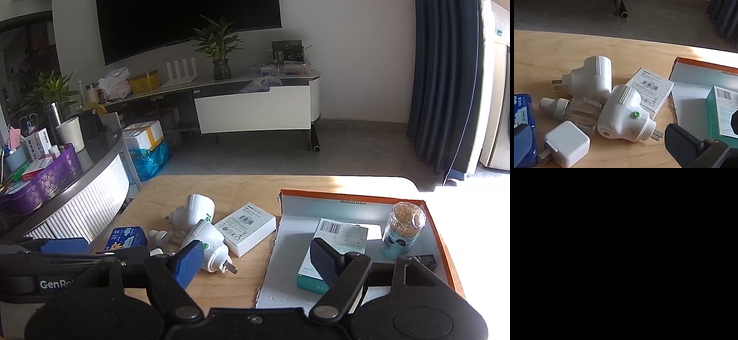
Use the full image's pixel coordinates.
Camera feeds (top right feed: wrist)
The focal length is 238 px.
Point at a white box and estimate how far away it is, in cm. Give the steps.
Position in the image: (650, 89)
Endpoints: (629, 80), (664, 102)
Size in pixels = sqrt((664 - 629)^2 + (102 - 80)^2) = 41 px
True size: about 5.8 cm
Distance from the camera = focal length * true size / size in pixels = 238 * 5.8 / 41 = 33.7 cm
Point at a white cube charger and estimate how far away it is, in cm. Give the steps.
Position in the image: (568, 144)
Endpoints: (549, 131), (575, 163)
Size in pixels = sqrt((575 - 549)^2 + (163 - 131)^2) = 41 px
True size: about 4.3 cm
Distance from the camera = focal length * true size / size in pixels = 238 * 4.3 / 41 = 25.0 cm
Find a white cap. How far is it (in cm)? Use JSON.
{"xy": [560, 108], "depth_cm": 27.7}
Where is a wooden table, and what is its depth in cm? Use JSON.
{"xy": [537, 53], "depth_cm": 39.6}
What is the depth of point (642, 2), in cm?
156.4
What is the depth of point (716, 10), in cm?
145.5
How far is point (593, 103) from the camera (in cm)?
29.0
